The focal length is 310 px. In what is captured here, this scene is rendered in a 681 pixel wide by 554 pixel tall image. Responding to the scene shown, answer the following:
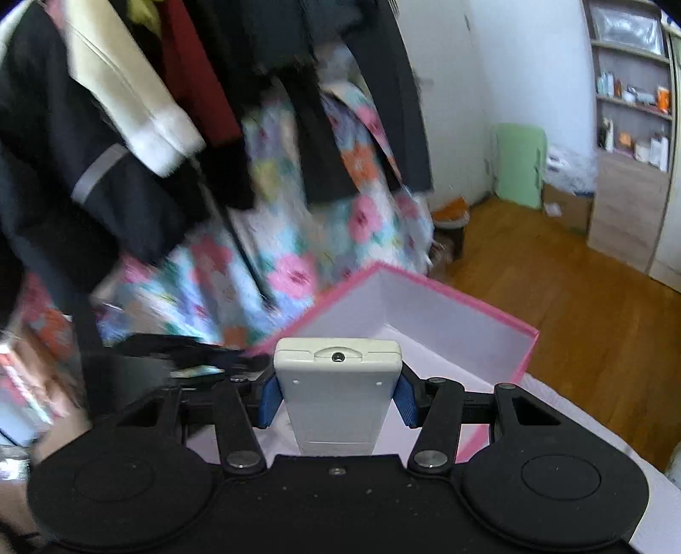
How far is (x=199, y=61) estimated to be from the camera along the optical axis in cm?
44.0

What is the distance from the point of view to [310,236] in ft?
2.972

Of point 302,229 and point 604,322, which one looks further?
point 604,322

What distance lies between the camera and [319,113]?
32.66 inches

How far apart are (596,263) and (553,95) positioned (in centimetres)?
106.8

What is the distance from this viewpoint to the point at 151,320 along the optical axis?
81.1cm

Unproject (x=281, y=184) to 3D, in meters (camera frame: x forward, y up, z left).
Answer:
(0.780, 0.293, 0.140)

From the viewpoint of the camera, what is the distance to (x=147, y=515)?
0.120 feet

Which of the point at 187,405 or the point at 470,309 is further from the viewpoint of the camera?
the point at 470,309

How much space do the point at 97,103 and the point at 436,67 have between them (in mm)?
1747

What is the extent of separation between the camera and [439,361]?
36.1cm

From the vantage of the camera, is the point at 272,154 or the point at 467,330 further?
the point at 272,154

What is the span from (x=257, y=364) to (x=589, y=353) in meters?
1.353

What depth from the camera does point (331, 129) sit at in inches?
34.10

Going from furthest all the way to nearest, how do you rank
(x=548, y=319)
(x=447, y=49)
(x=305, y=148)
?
(x=447, y=49)
(x=548, y=319)
(x=305, y=148)

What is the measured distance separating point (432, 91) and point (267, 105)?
118.1 cm

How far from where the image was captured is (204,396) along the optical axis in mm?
88

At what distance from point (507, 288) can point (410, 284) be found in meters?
1.320

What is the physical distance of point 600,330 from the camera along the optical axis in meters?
1.051

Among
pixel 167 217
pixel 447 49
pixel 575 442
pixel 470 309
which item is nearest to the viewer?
pixel 575 442

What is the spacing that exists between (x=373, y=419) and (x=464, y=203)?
155.9 centimetres

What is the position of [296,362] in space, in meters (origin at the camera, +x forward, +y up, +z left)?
(0.108, -0.022, 0.013)

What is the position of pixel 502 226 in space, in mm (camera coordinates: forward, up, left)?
(1819, 463, -1076)
